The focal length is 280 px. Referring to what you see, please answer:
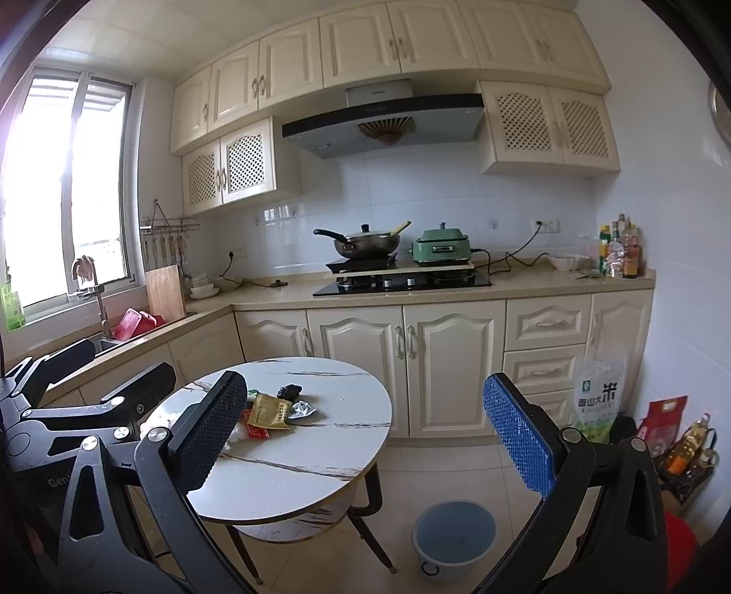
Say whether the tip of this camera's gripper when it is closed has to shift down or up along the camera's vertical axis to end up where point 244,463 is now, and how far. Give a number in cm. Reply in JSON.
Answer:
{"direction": "down", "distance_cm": 21.7}

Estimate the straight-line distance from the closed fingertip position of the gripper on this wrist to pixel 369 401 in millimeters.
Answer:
407

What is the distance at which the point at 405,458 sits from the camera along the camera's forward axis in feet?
3.57

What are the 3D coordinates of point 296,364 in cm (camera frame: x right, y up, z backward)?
(-17.0, -18.0, -70.1)

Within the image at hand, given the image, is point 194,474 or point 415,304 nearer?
point 194,474

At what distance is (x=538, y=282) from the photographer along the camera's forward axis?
916 mm

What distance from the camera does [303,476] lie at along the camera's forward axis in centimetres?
32.1

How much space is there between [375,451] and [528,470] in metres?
0.34

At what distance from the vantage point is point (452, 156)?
1.26m

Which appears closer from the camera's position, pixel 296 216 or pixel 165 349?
pixel 165 349

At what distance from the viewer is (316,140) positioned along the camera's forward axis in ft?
3.68

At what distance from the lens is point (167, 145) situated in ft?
3.86

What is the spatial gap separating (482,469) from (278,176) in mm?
1613

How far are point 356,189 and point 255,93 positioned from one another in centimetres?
74.0

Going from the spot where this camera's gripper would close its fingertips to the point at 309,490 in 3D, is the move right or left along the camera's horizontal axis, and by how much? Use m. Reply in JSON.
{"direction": "left", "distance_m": 0.069}

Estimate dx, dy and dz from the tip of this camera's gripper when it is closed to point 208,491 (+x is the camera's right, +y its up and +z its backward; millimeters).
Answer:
(-214, -234, -146)

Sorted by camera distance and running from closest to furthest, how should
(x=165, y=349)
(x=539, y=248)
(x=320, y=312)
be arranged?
1. (x=165, y=349)
2. (x=320, y=312)
3. (x=539, y=248)

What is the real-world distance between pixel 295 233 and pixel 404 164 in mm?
705

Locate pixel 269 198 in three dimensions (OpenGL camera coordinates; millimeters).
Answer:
(-499, 519, -1399)

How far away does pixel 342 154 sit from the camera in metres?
1.37

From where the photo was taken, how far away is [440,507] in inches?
23.60

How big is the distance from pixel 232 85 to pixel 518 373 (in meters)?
1.86

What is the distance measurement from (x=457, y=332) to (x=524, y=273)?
46.5 centimetres

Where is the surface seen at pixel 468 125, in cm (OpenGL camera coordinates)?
(45.5, 72.9, -99.9)

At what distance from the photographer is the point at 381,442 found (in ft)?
1.25

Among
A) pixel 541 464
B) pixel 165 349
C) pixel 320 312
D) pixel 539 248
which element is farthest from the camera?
pixel 539 248

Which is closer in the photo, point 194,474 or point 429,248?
point 194,474
